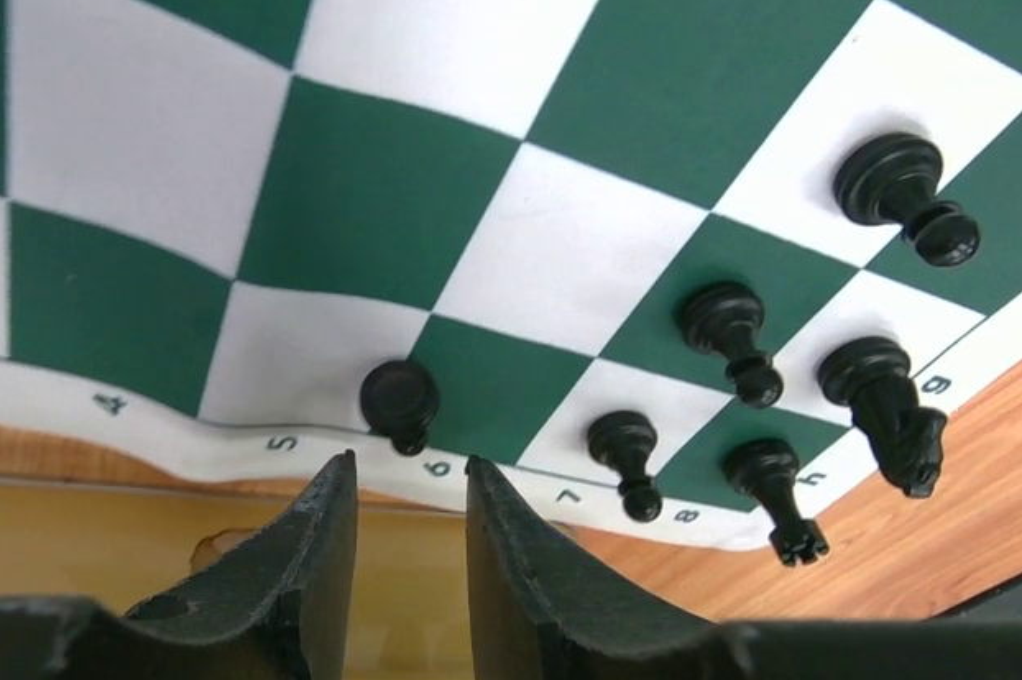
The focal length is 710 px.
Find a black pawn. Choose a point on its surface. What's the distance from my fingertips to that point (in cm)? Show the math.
Where the fingertips would meet: at (412, 472), depth ≈ 14.9 cm
Black pawn: at (891, 168), depth ≈ 11.3 cm
Forward = object depth - fingertip depth = 11.3 - 14.9 = -3.6 cm
Right of the fingertips ≈ 7.8 cm
Down from the fingertips ≈ -5.3 cm
Total distance = √(forward² + right² + down²) = √((-3.6)² + 7.8² + (-5.3)²) = 10.1 cm
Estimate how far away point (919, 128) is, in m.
0.115
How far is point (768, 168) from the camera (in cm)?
11.8
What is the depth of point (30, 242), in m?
0.118
